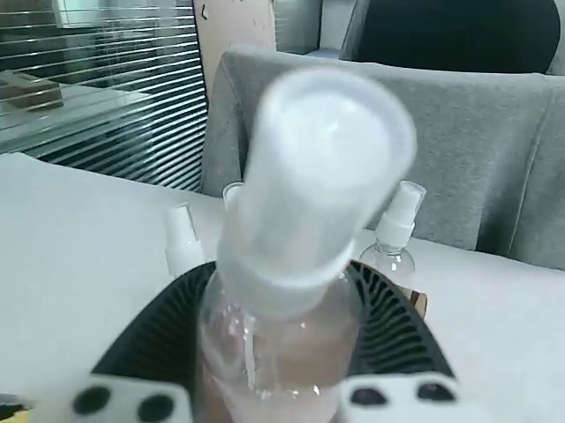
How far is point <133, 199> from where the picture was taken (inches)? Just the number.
22.4
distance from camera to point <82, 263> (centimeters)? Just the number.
43.5
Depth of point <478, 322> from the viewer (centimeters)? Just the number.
38.3
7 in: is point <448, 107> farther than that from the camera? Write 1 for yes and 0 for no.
1
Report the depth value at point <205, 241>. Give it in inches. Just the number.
19.0
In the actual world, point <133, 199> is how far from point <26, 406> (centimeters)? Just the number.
33.0
